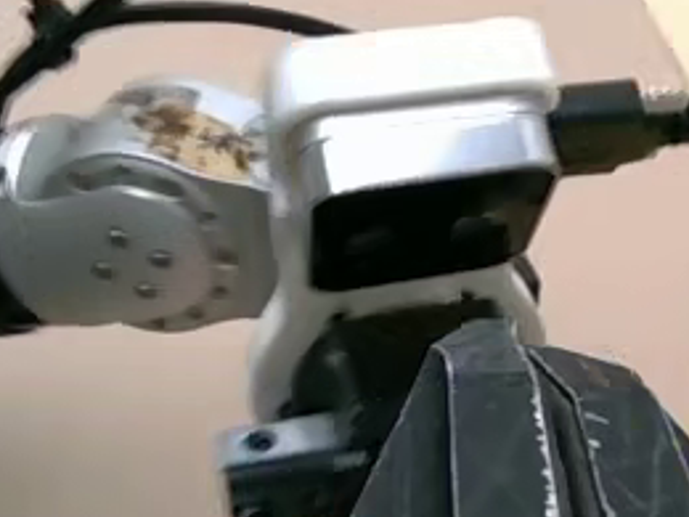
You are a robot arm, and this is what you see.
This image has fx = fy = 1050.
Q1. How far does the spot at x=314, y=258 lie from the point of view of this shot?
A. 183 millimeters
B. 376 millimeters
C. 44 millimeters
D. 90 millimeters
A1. A

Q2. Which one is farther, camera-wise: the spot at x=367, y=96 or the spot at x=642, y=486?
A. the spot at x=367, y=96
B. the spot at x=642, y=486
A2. A

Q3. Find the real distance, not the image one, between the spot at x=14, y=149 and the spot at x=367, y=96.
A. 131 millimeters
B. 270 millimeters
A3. A

